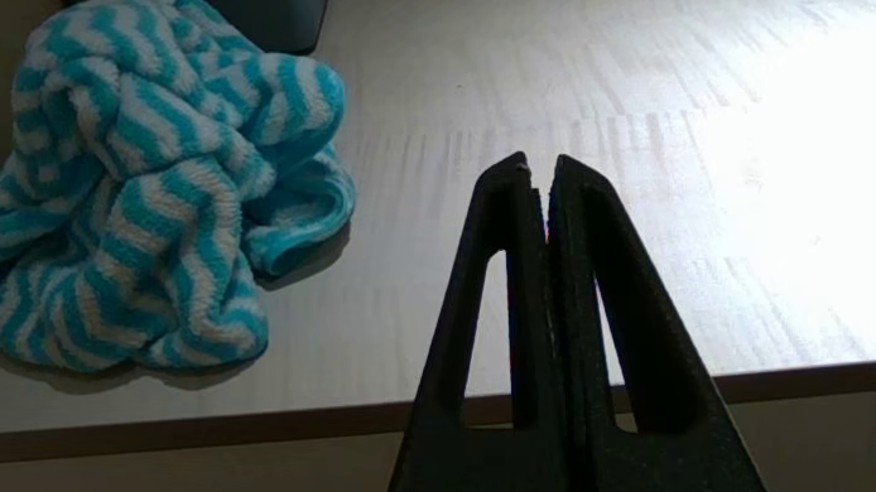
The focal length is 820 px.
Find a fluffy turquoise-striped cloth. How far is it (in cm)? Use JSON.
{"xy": [169, 189], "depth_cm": 33.4}
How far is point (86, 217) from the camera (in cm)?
35.8
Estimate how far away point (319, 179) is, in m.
0.40
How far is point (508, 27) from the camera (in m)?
0.58
